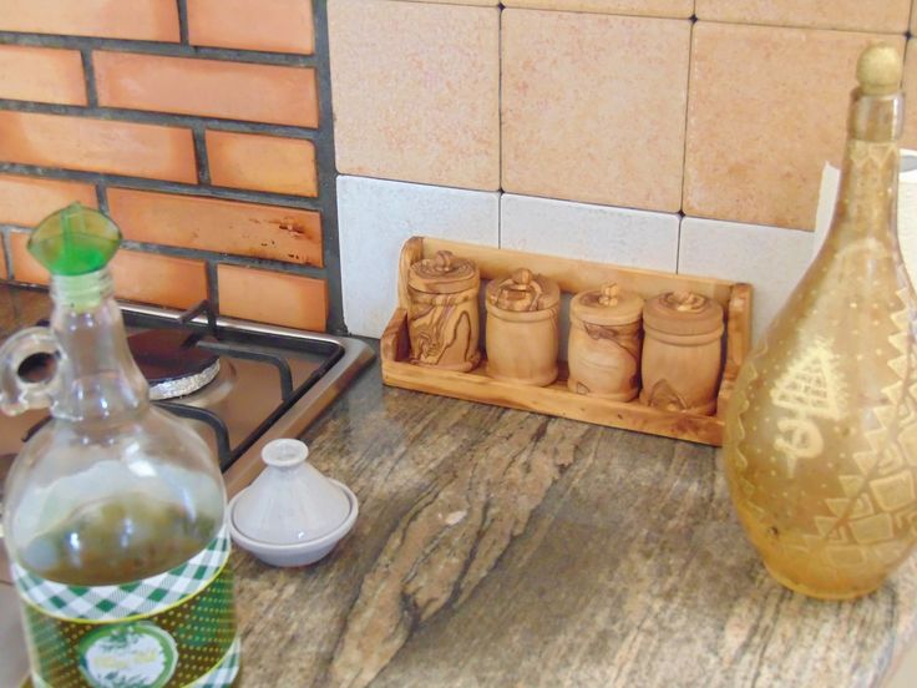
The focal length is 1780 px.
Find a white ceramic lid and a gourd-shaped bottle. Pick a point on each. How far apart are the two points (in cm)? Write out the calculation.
White ceramic lid: at (289, 499), depth ≈ 121.3 cm
Gourd-shaped bottle: at (837, 382), depth ≈ 110.6 cm
Gap across the image ≈ 36.1 cm
Depth gap = 121.3 − 110.6 = 10.7 cm
Total distance = √(gap across the image² + depth gap²) = √(36.1² + 10.7²) = 37.7 cm
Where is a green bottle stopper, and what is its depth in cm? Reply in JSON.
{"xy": [75, 241], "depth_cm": 98.3}
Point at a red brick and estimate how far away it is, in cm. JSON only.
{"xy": [207, 89], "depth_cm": 151.3}
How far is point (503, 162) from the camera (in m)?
1.436
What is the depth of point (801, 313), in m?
1.124
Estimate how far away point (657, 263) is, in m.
1.417
